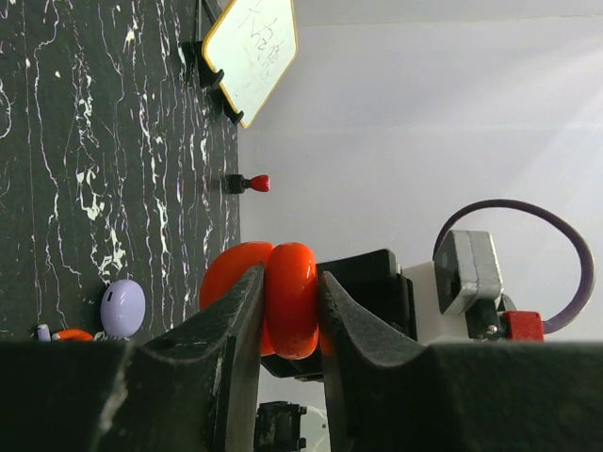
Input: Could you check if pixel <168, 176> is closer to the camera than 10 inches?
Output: No
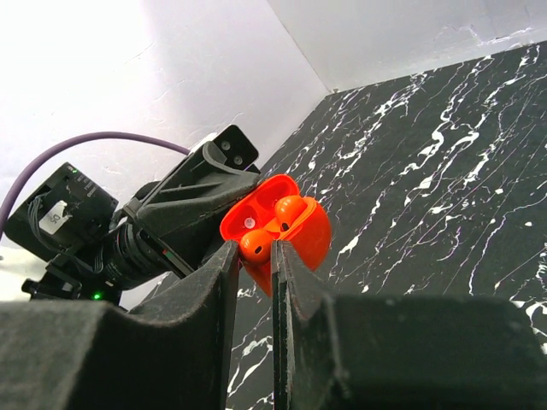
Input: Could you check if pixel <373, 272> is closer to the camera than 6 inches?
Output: No
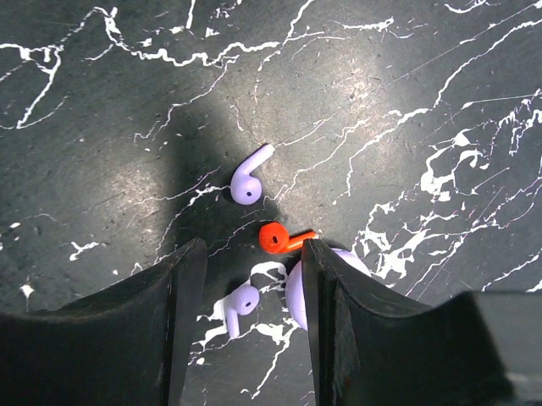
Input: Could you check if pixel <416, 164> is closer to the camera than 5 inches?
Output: No
